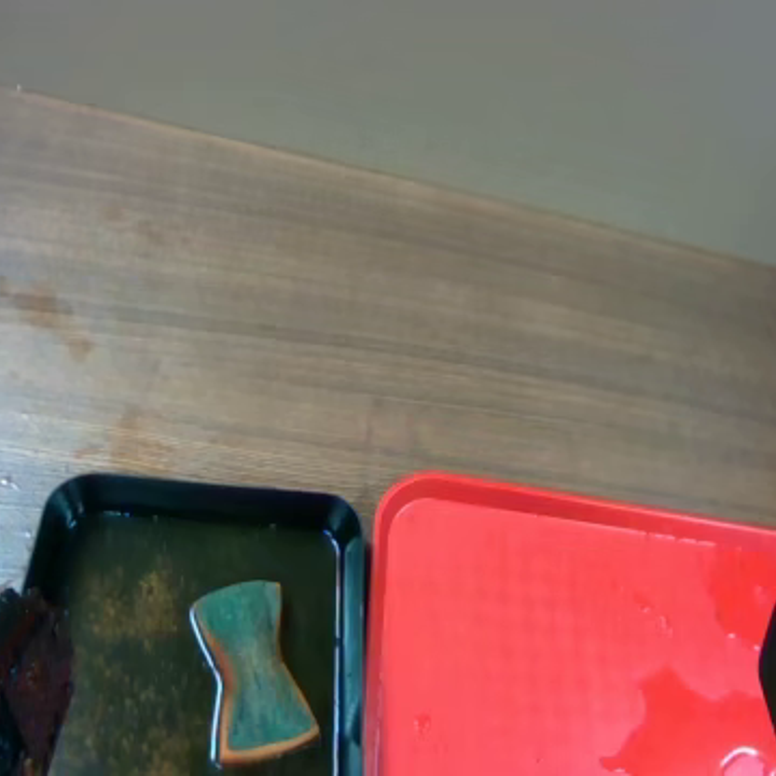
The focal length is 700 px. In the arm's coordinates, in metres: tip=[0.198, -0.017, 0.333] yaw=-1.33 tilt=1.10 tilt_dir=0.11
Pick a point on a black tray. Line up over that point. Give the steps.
Black tray: at (143, 539)
Going straight down, the gripper lands: below the image
Offset right in the image ~ -0.083 m
Offset up in the image ~ 0.150 m
Image right, in the arm's axes = (cos(yaw), sin(yaw)) = (cos(-1.33), sin(-1.33)) = (0.238, -0.971)
Image up, in the arm's axes = (-sin(yaw), cos(yaw)) = (0.971, 0.238)
Move = offset right * image right + offset up * image up = -0.083 * (0.238, -0.971) + 0.150 * (0.971, 0.238) = (0.126, 0.116) m
Goal = tip + move = (0.198, -0.017) + (0.126, 0.116) = (0.324, 0.099) m
Distance to move = sqrt(0.126**2 + 0.116**2) = 0.171 m
Already lined up (within 0.02 m)? 0.171 >= 0.02, so no
